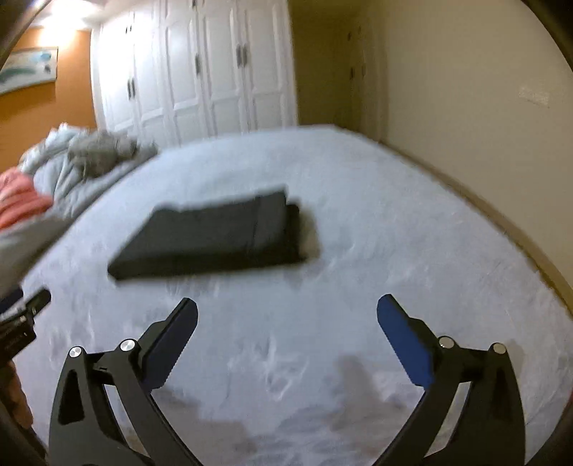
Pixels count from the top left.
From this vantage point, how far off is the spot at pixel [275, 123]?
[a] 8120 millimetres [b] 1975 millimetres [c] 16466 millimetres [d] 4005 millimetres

[b]

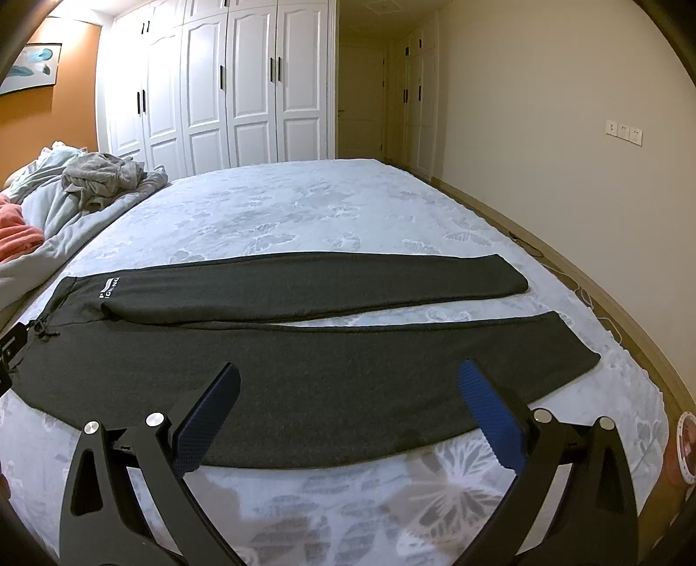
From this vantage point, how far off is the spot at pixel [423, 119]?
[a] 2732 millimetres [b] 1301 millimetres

[a]

